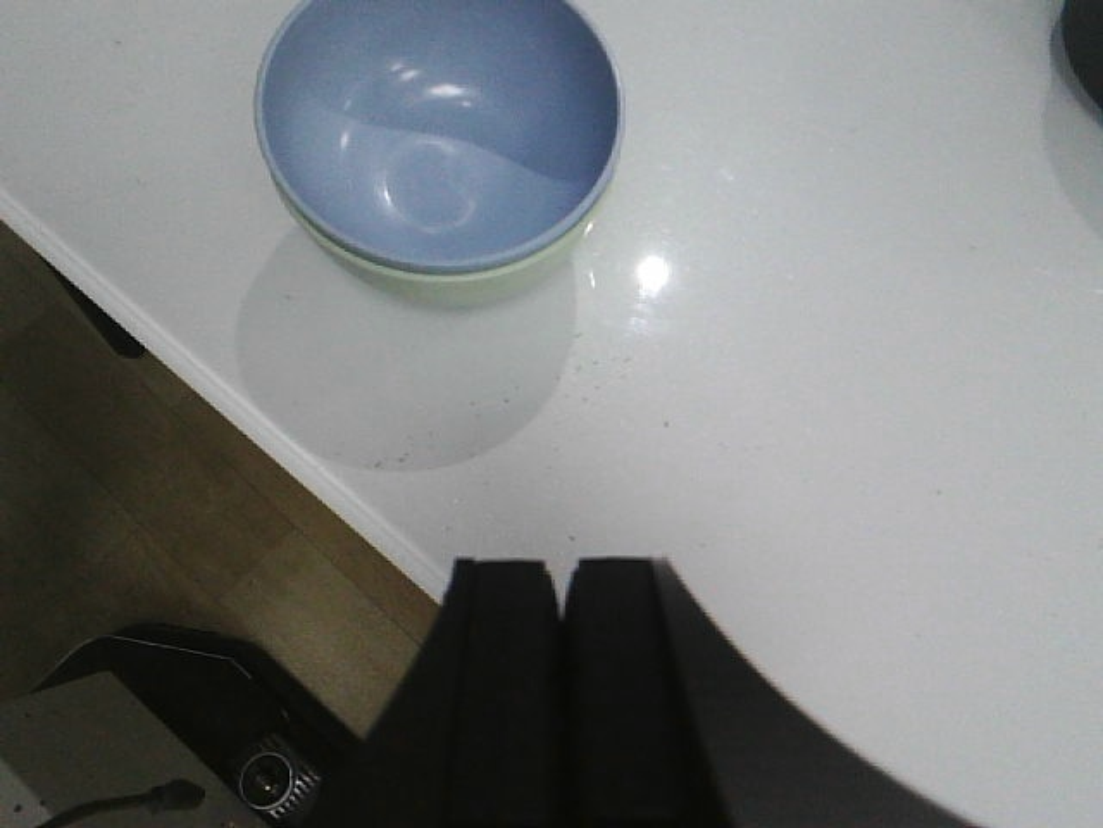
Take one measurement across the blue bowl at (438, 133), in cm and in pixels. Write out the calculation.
True span ≈ 13.2 cm
Opposite edges: (259, 137), (619, 137)
Span in pixels = 619 − 259 = 360 px
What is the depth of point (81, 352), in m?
1.175
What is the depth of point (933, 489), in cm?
34.1
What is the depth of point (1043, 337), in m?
0.373
